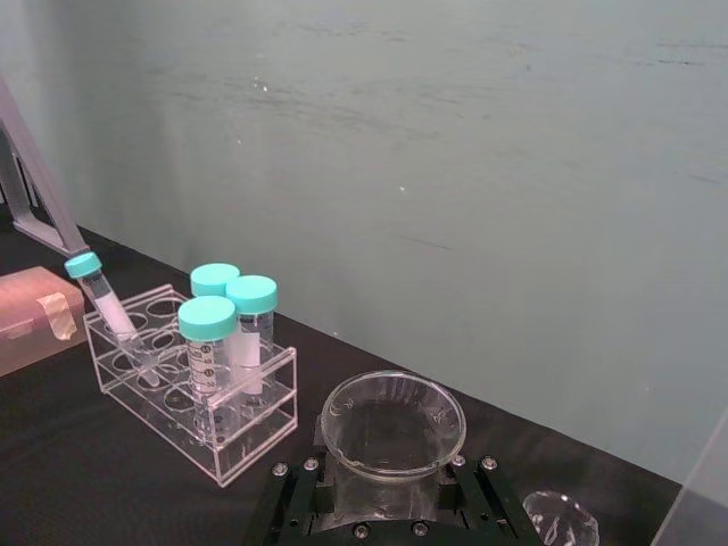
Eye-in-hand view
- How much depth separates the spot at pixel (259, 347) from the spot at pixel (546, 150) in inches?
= 12
